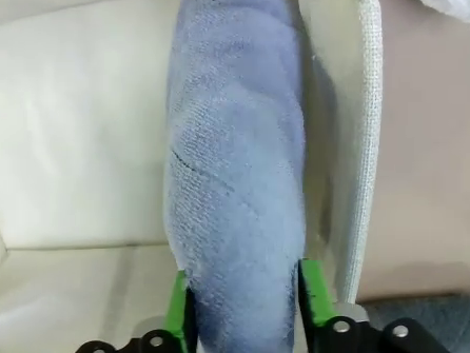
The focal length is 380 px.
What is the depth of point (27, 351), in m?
0.22
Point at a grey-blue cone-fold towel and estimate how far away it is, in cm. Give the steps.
Location: (236, 165)
Endpoints: (164, 189), (301, 189)
Apparent span = 301 - 164 = 137 px
True span ≈ 5.1 cm
Distance from the camera = focal length × true span / apparent span = 380 × 5.1 / 137 = 14.1 cm
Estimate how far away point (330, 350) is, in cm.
9.1
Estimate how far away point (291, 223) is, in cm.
13.5
